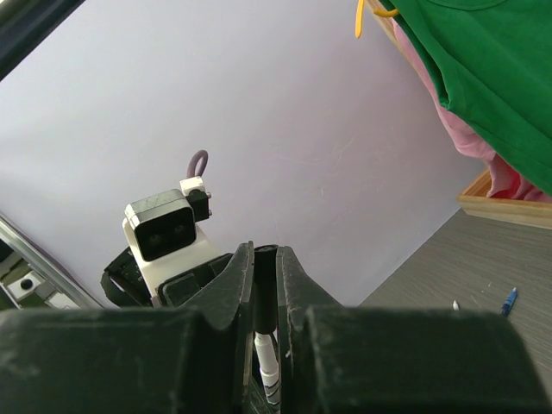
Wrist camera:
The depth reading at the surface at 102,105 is 744 millimetres.
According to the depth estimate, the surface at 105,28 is 722 millimetres from the camera.
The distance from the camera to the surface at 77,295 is 749 millimetres.
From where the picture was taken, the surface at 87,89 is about 735 millimetres away.
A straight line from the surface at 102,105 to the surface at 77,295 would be 426 millimetres long.
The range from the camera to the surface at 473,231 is 724 millimetres.
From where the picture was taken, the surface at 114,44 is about 729 millimetres away.
